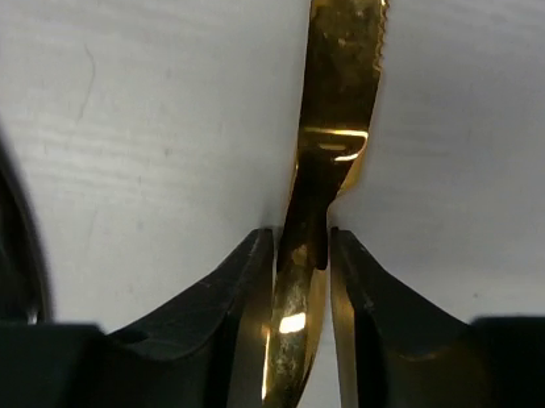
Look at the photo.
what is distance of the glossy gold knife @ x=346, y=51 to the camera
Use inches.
about 4.9 inches
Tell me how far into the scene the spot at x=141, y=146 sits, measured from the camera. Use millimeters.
about 137 millimeters
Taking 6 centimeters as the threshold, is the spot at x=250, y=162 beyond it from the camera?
yes
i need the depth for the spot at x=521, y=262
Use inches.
about 6.1 inches
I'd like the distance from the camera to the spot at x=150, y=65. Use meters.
about 0.127 meters
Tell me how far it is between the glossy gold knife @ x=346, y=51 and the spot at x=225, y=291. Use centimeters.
about 6.5 centimeters
